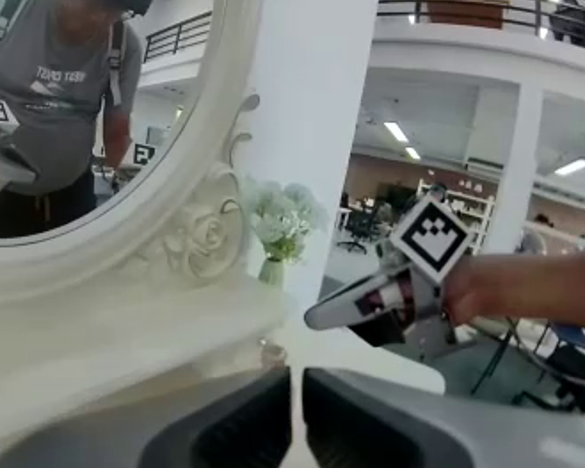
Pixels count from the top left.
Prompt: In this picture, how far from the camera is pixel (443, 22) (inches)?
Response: 90.8

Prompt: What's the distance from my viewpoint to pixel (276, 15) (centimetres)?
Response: 38.6

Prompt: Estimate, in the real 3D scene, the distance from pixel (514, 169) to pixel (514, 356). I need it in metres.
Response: 1.712

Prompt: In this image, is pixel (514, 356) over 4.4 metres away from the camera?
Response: No.

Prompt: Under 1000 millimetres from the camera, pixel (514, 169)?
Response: No.

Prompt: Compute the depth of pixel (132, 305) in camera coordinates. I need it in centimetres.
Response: 32.8

